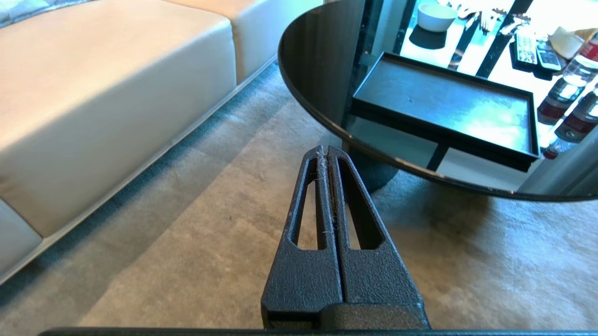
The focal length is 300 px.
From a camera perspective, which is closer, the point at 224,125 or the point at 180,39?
the point at 180,39

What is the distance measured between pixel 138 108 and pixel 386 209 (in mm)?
786

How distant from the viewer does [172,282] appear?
815mm

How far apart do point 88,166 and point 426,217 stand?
96.4 cm

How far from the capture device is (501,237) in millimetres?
959

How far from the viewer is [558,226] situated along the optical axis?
101.3 cm

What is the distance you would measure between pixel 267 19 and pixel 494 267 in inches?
45.91

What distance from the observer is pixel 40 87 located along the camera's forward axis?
660 mm

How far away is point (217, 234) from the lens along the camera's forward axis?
91.6 centimetres

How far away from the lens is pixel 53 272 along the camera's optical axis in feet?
2.682

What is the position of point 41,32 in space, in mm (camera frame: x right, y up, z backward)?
(-685, 386, -816)

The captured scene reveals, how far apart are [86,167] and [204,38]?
49.7 centimetres

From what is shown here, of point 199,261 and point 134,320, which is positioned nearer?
point 134,320

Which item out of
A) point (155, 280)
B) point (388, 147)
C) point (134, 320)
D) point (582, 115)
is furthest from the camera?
point (155, 280)

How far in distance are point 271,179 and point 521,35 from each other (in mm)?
889

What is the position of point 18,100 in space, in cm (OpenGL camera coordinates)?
(-57.7, 15.9, -63.2)

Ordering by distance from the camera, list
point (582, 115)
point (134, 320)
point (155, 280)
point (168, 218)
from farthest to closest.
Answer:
1. point (168, 218)
2. point (155, 280)
3. point (134, 320)
4. point (582, 115)

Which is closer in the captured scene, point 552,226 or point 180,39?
point 180,39

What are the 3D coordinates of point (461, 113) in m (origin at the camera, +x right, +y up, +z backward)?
(0.340, 0.132, -0.641)

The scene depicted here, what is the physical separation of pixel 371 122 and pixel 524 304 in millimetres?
679

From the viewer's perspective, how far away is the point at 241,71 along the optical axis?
1.195 metres

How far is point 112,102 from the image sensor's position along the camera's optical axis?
0.715 m

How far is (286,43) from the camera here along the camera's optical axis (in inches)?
32.34
